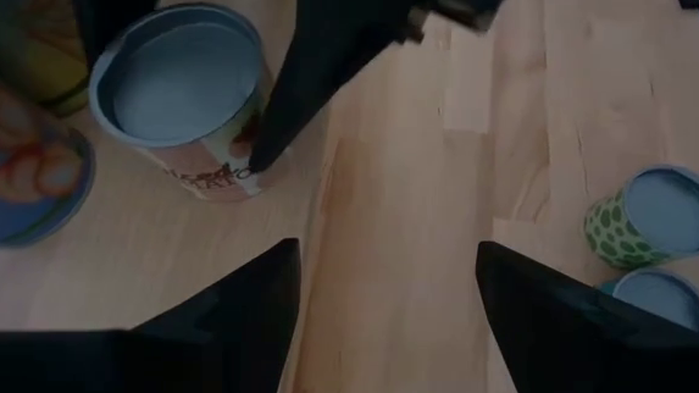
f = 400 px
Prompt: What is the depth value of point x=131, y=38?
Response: Roughly 15.2 cm.

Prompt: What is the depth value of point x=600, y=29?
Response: Roughly 37.8 cm.

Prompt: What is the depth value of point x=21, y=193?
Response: Roughly 16.3 cm.

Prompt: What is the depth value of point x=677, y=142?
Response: Roughly 32.9 cm.

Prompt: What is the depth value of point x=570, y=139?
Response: Roughly 33.8 cm.

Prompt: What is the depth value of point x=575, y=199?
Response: Roughly 31.8 cm.

